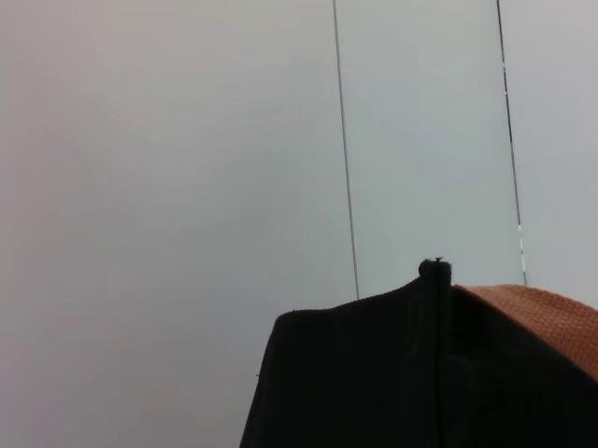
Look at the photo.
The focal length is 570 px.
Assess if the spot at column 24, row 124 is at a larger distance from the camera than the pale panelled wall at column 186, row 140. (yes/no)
no
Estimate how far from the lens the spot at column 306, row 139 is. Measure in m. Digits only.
0.553
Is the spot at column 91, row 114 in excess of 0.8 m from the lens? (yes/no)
no
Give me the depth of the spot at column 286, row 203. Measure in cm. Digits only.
52.3
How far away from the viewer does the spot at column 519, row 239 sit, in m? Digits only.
0.897
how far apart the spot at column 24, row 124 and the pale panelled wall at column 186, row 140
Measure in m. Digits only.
0.121
